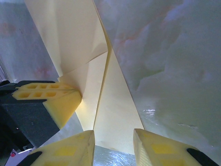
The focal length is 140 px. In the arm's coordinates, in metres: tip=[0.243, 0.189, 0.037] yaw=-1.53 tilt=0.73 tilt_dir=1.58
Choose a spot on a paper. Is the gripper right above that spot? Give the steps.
Paper: at (113, 114)
Where the gripper would land: (135, 117)
Error right in the image: about -0.022 m
Error up in the image: about -0.008 m (measured parallel to the ground, though from here the point appears above the landing spot)
Image right, in the arm's axes = (cos(yaw), sin(yaw)) = (cos(-1.53), sin(-1.53)) = (0.041, -0.999)
Image up, in the arm's axes = (-sin(yaw), cos(yaw)) = (0.999, 0.041)
Move = error right * image right + error up * image up = -0.022 * (0.041, -0.999) + (-0.008) * (0.999, 0.041) = (-0.009, 0.022) m
Target = tip + move = (0.243, 0.189) + (-0.009, 0.022) = (0.234, 0.211) m
Length of the move = sqrt((-0.009)^2 + 0.022^2) = 0.024 m
Lined up (within 0.02 m)? 0.024 >= 0.02, so no
